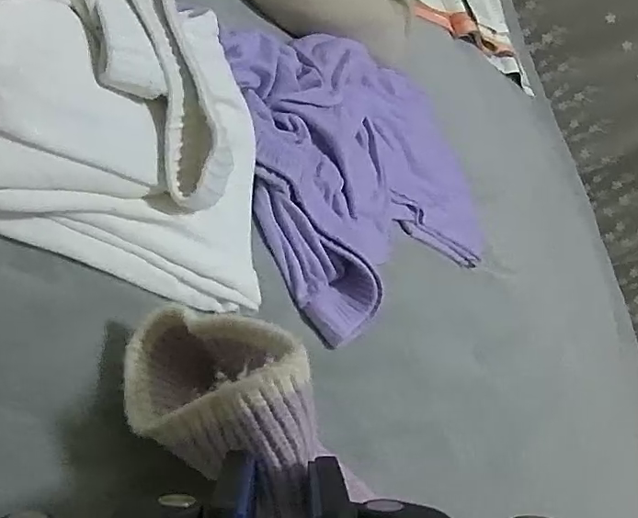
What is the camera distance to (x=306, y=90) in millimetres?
322

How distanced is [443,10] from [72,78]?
0.701 metres

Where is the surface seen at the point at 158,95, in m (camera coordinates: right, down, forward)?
(-0.053, -0.055, 0.219)

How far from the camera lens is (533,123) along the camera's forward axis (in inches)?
42.62

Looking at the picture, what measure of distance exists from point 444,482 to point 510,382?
0.564ft

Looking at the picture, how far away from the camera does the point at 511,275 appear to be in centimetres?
60.9

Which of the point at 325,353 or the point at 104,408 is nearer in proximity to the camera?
the point at 104,408

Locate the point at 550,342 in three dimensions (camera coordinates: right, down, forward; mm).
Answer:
(233, 81, 659)

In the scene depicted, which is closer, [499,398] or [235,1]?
[235,1]

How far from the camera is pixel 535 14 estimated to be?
2.198 meters

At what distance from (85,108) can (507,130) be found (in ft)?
2.424

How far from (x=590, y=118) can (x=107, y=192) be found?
227.4 centimetres

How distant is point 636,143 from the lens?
2.136 metres

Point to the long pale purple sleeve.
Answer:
(229, 406)

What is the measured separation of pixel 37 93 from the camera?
170 millimetres

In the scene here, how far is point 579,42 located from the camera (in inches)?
84.89

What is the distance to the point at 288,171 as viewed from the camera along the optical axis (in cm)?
29.6

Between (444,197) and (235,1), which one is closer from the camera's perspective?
(235,1)
